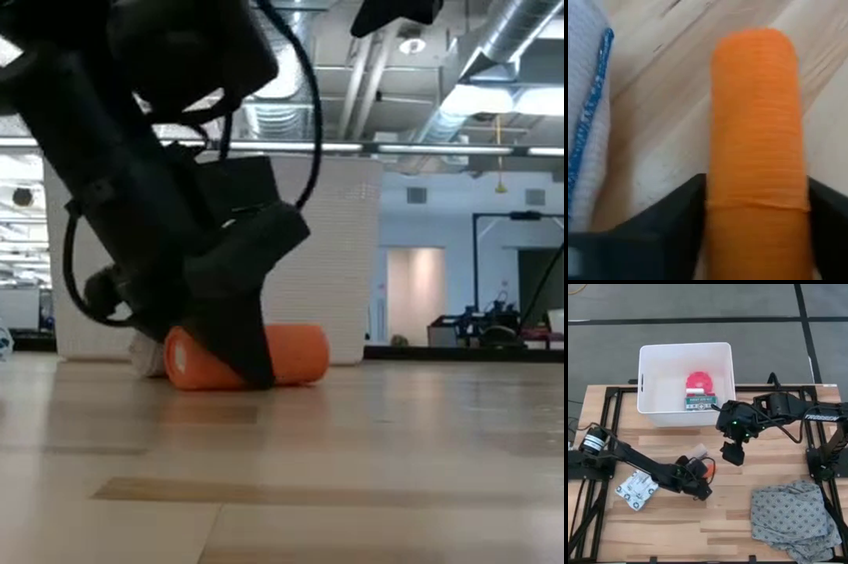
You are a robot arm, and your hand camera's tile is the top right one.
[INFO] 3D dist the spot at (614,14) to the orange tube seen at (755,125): 8.8 cm.
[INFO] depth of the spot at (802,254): 7.6 cm.
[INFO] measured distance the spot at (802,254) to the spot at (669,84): 8.2 cm.
